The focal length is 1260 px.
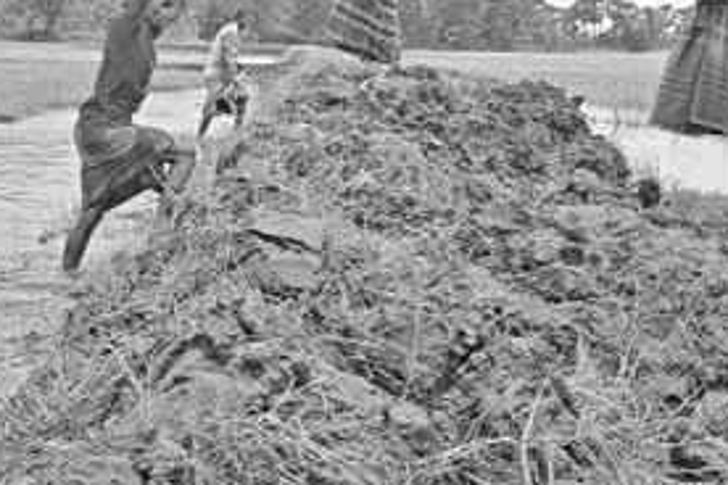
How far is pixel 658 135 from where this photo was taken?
48.7 ft

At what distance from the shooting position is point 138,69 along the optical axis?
5739 millimetres

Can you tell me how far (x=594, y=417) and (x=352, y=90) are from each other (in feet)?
12.4

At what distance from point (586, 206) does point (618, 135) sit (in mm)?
9466

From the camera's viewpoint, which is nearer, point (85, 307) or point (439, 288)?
point (439, 288)

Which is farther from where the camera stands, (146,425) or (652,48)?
(652,48)

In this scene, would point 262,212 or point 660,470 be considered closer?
point 660,470

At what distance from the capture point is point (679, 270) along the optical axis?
3928 mm

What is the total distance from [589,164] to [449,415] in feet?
13.1

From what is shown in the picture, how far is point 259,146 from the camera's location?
5117 mm

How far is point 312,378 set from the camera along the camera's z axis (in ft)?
7.73

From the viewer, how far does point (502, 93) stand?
6.72m

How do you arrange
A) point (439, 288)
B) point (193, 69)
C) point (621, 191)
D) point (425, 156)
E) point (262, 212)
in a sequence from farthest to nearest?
point (193, 69) > point (621, 191) > point (425, 156) > point (262, 212) > point (439, 288)

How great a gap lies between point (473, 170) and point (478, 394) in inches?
105

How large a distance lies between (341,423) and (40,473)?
0.51m

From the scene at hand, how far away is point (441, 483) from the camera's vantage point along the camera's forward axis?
2.21 m

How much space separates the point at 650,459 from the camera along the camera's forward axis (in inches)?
95.7

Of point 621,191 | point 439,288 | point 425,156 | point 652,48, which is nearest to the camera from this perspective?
point 439,288

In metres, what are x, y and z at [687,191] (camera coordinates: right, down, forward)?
(2.15, -0.34, 8.28)

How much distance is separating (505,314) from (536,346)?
5.6 inches

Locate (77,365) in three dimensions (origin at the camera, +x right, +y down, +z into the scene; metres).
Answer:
(-0.66, 0.28, 2.97)

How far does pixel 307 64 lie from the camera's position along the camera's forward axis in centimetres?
830

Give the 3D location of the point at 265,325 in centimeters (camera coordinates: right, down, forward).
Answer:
(-20, 17, 259)
